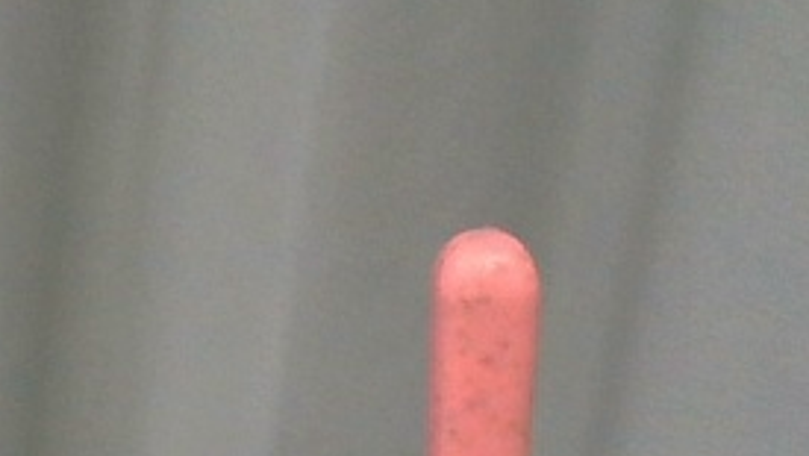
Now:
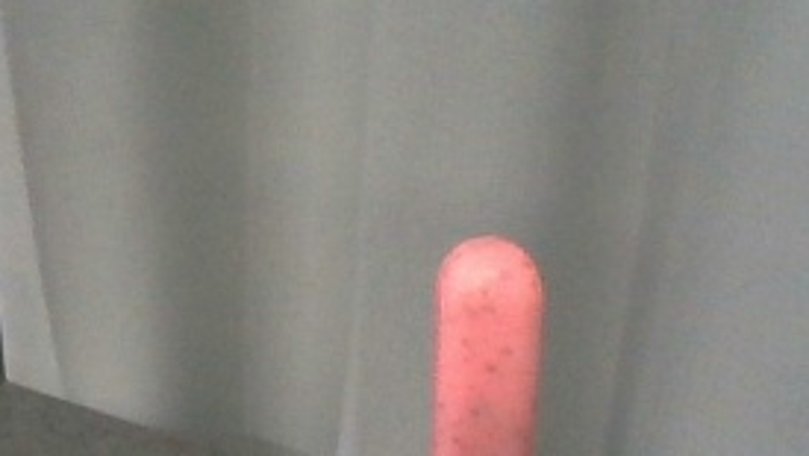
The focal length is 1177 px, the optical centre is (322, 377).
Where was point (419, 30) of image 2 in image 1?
out of view
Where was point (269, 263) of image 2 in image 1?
out of view
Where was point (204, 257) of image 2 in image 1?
out of view
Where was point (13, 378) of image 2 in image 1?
out of view
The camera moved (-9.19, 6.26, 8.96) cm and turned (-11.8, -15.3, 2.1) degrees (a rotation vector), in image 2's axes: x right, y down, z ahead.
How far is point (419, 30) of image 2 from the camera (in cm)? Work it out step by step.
In image 1: out of view, so can't triangulate
Depth ~ 45.6 cm
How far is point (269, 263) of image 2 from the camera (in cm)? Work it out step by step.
In image 1: out of view, so can't triangulate
Depth ~ 57.7 cm
